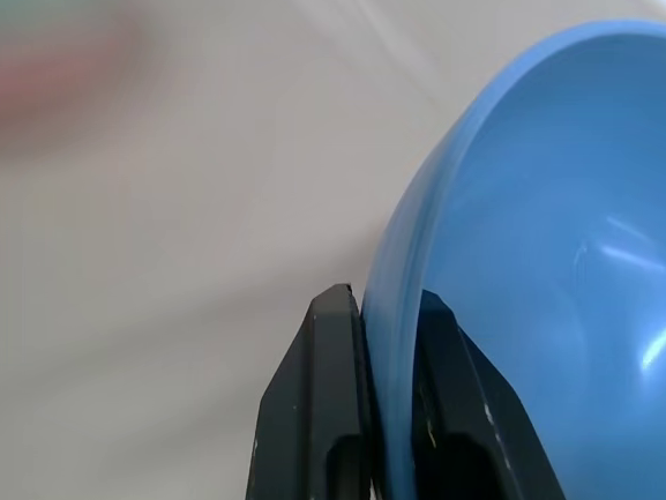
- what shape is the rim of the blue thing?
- The rim is curved and looks rounded.
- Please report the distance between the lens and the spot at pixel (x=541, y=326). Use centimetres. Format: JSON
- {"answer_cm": 13.7}
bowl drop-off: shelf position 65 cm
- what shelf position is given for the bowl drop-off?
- The bowl drop-off is at shelf position 65 cm.
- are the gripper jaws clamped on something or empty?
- They're clamped on the rim of a blue bowl.
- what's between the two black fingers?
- the blue bowl's rim
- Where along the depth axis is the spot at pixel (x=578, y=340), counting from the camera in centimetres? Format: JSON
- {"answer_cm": 14.2}
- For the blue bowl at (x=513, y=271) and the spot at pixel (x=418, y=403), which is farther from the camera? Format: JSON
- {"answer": "blue bowl at (x=513, y=271)"}
